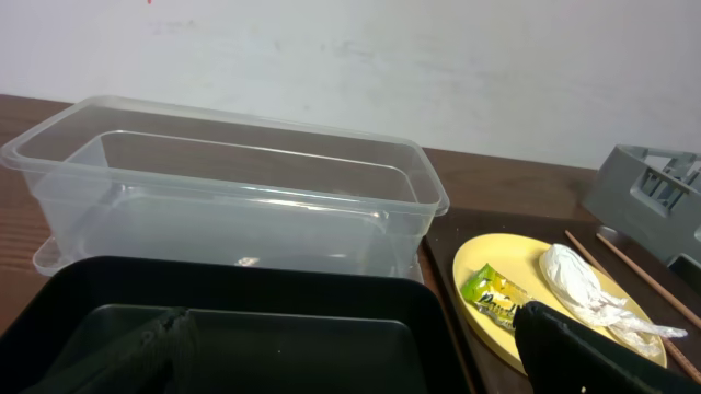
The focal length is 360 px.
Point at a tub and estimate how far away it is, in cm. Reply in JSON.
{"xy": [230, 208], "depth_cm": 26.9}
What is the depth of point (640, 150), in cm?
53.5
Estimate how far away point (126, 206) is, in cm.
26.1
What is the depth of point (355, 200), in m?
0.267
